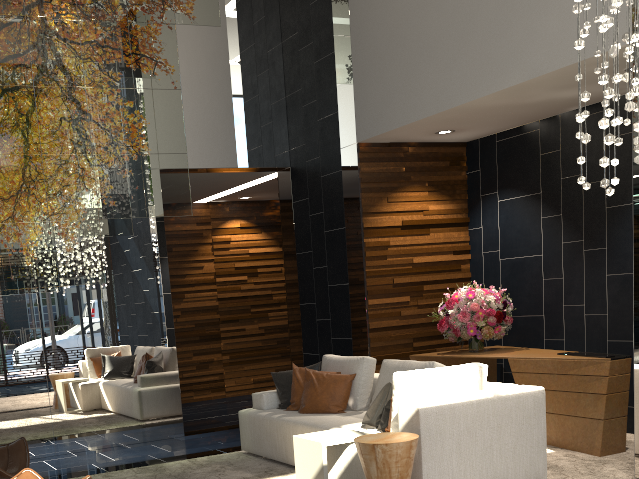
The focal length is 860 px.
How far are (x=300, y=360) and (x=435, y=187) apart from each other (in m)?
2.41

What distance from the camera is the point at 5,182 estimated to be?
24.6 feet

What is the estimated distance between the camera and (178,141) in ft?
27.3

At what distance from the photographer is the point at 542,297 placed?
843 centimetres

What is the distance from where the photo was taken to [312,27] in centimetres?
945

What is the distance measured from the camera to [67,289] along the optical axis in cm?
857

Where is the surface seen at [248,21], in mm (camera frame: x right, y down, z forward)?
(-773, -2232, 9846)

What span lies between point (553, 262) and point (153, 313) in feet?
13.0

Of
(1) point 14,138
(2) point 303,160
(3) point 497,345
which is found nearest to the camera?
(1) point 14,138

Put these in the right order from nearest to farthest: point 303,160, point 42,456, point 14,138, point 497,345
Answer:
point 14,138 < point 42,456 < point 497,345 < point 303,160

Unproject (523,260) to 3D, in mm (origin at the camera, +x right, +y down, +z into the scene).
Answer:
(1951, 227, 8655)

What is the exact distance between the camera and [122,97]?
26.6 feet

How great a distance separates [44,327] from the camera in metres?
8.41

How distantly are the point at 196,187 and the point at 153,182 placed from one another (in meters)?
2.74

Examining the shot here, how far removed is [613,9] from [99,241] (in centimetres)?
485

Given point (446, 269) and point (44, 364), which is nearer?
point (44, 364)

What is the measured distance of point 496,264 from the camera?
8.99 metres

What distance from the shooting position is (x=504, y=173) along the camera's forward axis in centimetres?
891

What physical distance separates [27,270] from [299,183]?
3356 millimetres

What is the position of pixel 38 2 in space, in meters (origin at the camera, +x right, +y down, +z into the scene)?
(-2.40, -1.97, 7.82)

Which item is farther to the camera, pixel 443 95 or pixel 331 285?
pixel 331 285

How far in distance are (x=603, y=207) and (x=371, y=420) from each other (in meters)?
3.06

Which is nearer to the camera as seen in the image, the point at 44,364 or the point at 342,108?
the point at 44,364
